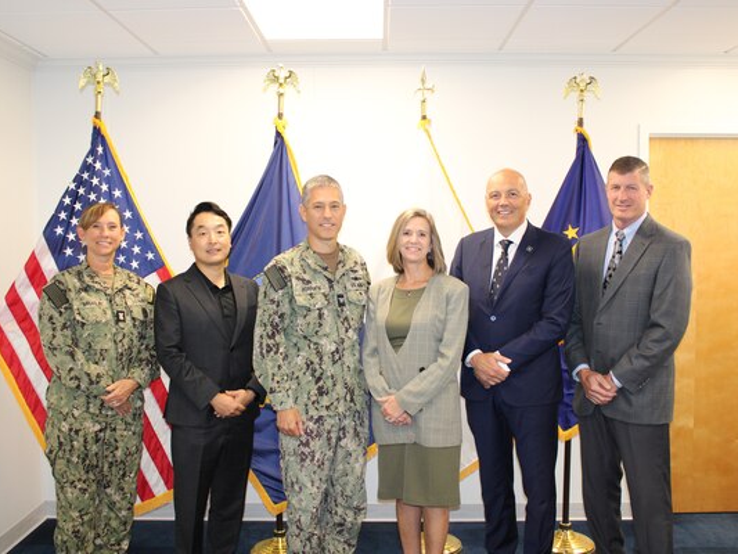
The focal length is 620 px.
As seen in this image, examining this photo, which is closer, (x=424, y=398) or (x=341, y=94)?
(x=424, y=398)

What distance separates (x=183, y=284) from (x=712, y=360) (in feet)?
10.6

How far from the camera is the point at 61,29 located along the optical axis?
322cm

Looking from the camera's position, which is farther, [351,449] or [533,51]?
[533,51]

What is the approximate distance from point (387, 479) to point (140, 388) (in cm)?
116

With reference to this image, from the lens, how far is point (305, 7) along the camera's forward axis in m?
3.21

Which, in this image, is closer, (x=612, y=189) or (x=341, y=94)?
(x=612, y=189)

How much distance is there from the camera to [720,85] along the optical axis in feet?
12.4

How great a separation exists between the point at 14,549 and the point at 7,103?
2.48 meters

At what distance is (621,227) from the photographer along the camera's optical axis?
271 cm

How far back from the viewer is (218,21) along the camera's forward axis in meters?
3.11

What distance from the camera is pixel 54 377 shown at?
2.68 m

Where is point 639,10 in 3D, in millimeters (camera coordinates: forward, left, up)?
(2987, -1294, 1278)

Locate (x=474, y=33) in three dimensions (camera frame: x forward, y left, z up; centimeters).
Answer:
(334, -56, 130)

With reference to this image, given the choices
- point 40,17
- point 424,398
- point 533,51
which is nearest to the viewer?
point 424,398

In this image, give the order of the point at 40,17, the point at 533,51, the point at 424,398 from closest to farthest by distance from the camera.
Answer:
the point at 424,398, the point at 40,17, the point at 533,51

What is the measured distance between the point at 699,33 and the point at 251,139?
101 inches

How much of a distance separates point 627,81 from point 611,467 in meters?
2.33

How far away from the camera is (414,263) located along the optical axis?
8.62 feet

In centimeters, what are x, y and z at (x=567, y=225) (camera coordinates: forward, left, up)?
(343, -109, 29)

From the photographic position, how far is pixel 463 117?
3.78 meters

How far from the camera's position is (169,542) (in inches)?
139

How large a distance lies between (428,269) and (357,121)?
4.80 ft
